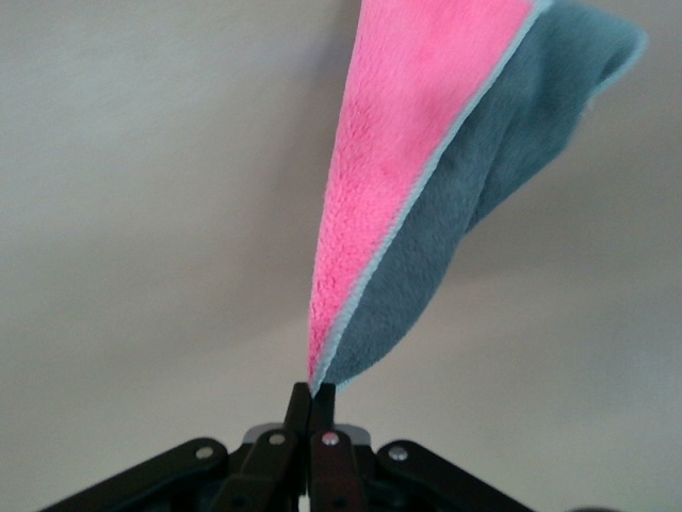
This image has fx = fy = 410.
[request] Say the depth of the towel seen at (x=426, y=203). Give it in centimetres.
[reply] 21.2
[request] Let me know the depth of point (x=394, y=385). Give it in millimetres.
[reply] 333
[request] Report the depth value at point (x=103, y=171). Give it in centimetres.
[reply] 26.4
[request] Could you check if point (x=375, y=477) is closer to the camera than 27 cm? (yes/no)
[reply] yes
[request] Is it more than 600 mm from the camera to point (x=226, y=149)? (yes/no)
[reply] no
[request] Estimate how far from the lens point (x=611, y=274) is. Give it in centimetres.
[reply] 29.9
